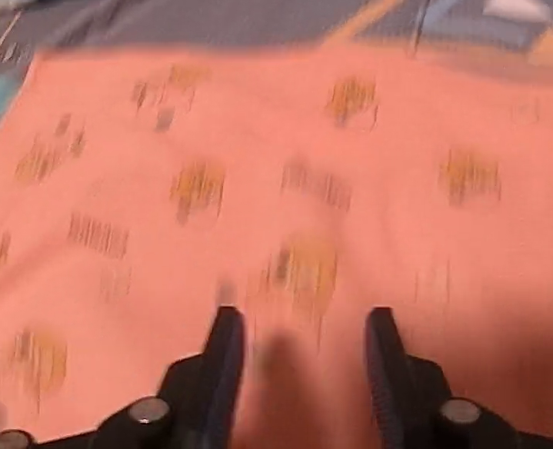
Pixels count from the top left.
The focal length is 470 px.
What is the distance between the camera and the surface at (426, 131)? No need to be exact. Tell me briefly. In camera coordinates, the surface at (426, 131) has a depth of 8 inches.
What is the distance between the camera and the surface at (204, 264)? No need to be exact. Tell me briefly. In camera coordinates, the surface at (204, 264) has a depth of 7 inches.
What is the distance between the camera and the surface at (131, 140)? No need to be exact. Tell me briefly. In camera coordinates, the surface at (131, 140) has a depth of 9 inches.
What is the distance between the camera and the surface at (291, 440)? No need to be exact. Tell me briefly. In camera coordinates, the surface at (291, 440) has a depth of 6 inches.
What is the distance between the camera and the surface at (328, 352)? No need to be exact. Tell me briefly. In camera coordinates, the surface at (328, 352) has a depth of 6 inches.
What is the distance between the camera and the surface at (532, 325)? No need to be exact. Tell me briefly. In camera coordinates, the surface at (532, 325) has a depth of 5 inches.
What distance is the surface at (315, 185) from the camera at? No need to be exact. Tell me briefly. The camera is separated from the surface at (315, 185) by 8 inches.
